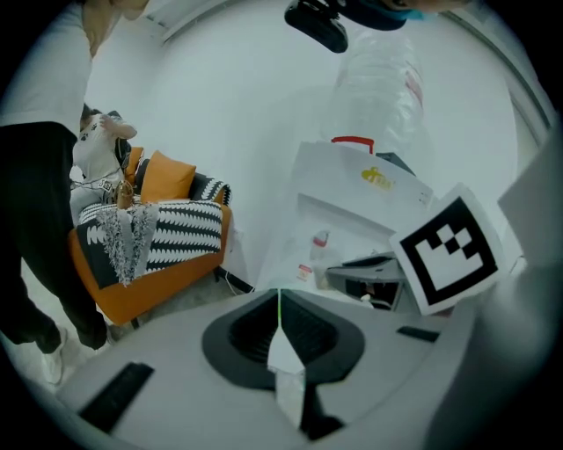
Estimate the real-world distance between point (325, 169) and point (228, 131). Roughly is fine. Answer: 682 millimetres.
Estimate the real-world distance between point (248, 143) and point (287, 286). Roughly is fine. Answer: 643 millimetres.
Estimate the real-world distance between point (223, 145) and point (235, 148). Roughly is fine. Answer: 87 millimetres.
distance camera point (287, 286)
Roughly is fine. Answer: 323 millimetres.
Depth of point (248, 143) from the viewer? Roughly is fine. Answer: 584 millimetres.
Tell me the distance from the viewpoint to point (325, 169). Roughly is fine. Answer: 210 millimetres.
